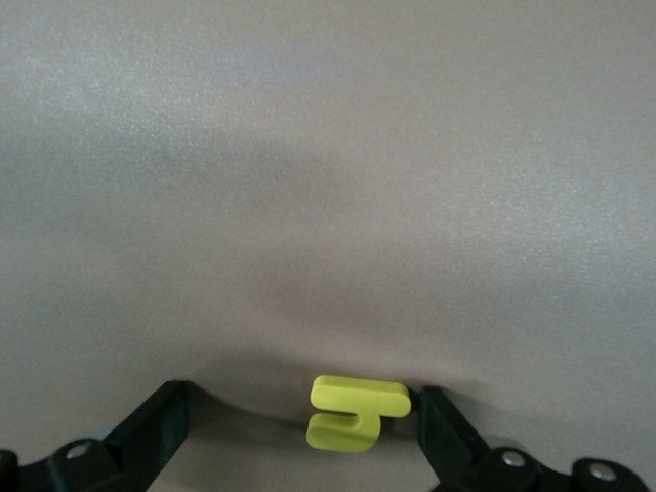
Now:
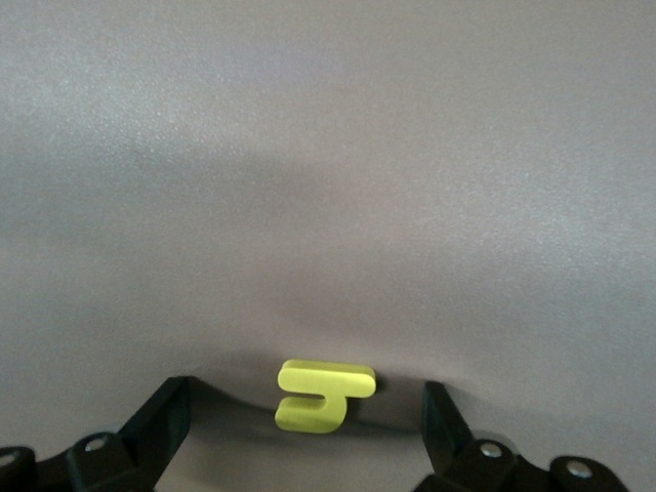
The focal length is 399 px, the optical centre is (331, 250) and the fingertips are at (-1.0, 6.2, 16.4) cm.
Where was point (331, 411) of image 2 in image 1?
[364, 430]
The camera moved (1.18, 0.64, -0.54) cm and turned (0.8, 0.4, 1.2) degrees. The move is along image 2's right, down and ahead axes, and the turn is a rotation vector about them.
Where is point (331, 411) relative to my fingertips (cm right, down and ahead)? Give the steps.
Same point in image 1: (364, 430)
Lens distortion: small
With the camera's turn undone = (364, 430) rotated by (-0.8, -0.4, -1.2) degrees = (365, 436)
Disparity in x = 365 - 331 = 34 px
Pixels from centre = 365 - 331 = 34 px
Depth = (focal length × move right - pixels from centre × move ahead) / disparity = (399 × 1.18 - 34 × (-0.54)) / 34 = (470.82 - (-18.36)) / 34 = 489.18 / 34 = 14.4 cm
Right of the camera = (x - centre x) × depth / focal length = (331 - 331) × 14.4 / 399 = 0.0 cm
Down from the camera = (y - centre y) × depth / focal length = (411 - 250) × 14.4 / 399 = 5.8 cm
From the fingertips = (right, down, depth) - fingertips = (0.0, 5.8, 14.4) - (-1.0, 6.2, 16.4) = (1.0, -0.4, -2.0) cm
Is that point where the fingertips would close? yes
